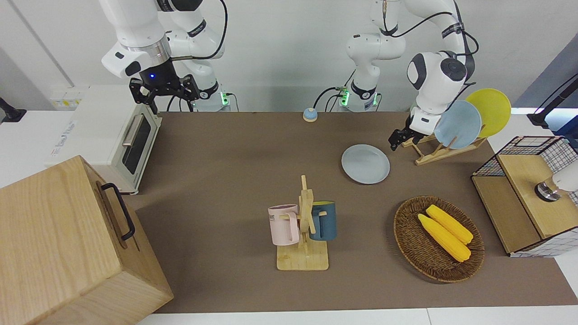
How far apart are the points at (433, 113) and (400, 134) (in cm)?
12.4
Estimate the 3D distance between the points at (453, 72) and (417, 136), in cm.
31.6
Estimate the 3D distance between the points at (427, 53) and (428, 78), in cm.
8.5
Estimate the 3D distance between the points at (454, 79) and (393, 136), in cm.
26.1
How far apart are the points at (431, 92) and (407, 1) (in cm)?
30.2
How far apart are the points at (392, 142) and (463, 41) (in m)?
0.35
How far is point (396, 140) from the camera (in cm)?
92.0
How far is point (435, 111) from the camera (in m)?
0.79
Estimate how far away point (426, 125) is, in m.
0.80
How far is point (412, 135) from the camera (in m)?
0.92
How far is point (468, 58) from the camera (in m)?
0.79
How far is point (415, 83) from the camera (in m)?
0.80
